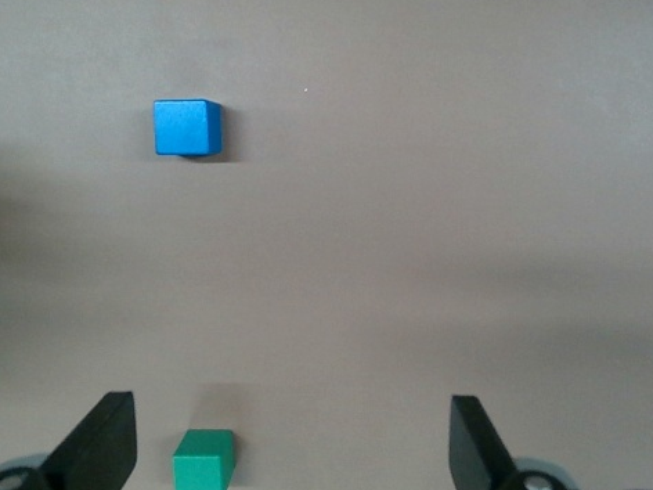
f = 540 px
After rotating the image 180 degrees, would the green cube @ (206, 453) be shown lower than the blue block @ (187, 122)? Answer: No.
If a crop mistakenly cut the green cube @ (206, 453) out of the photo, which half was removed, left or right? Answer: Left.
Is 'go left' good advice for getting the gripper to the green cube @ (206, 453), judging by the camera view? Answer: Yes.
